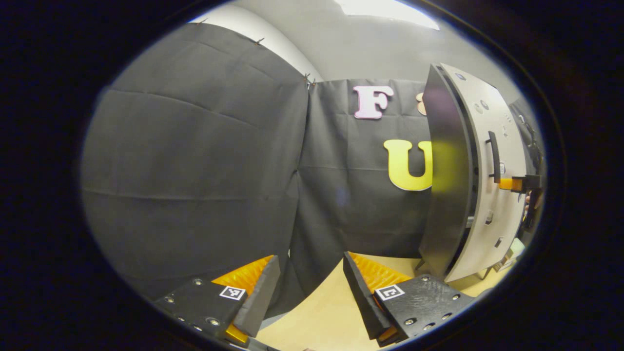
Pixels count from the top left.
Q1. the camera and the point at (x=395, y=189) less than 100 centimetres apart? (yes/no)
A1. Yes

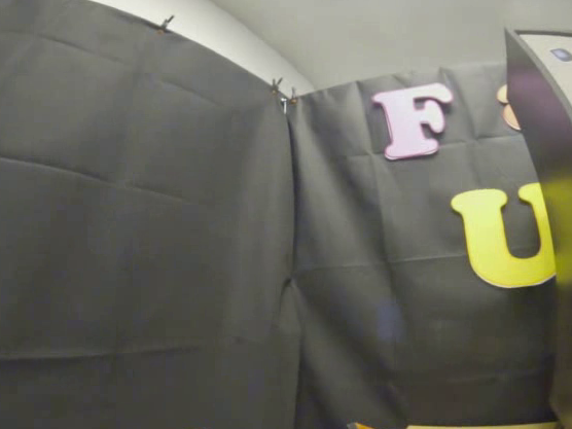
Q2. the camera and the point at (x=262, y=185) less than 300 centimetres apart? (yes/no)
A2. Yes

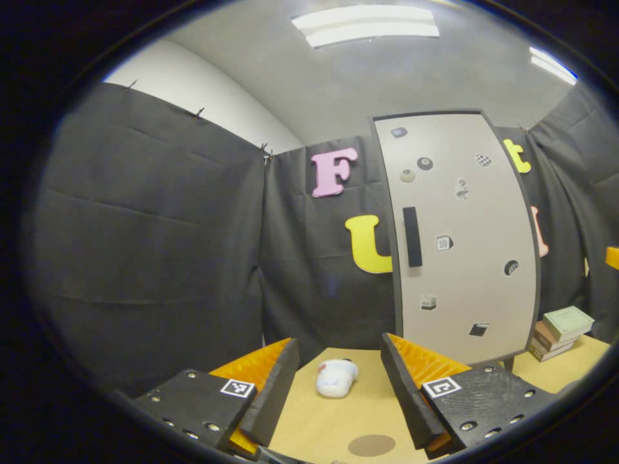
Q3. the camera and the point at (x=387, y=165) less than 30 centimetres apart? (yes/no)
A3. No

